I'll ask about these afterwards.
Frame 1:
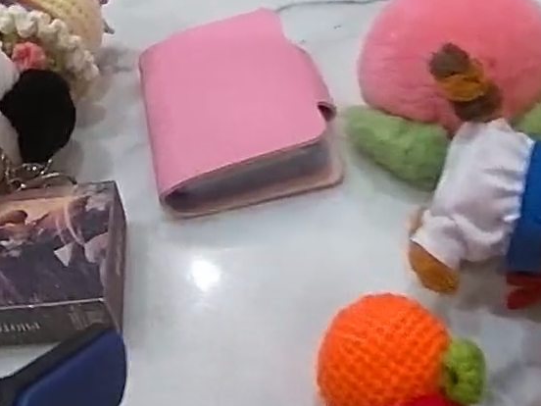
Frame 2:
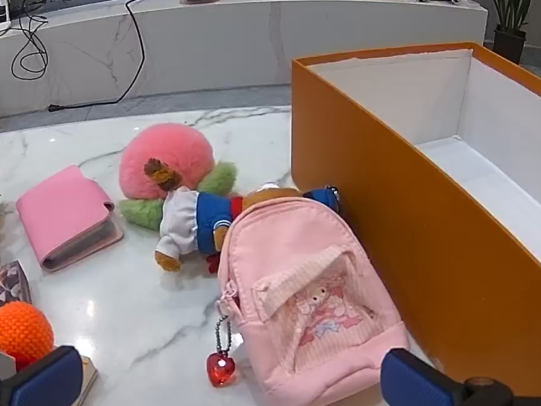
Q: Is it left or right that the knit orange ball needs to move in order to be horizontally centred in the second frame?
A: Right
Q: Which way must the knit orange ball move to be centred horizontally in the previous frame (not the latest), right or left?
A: Left
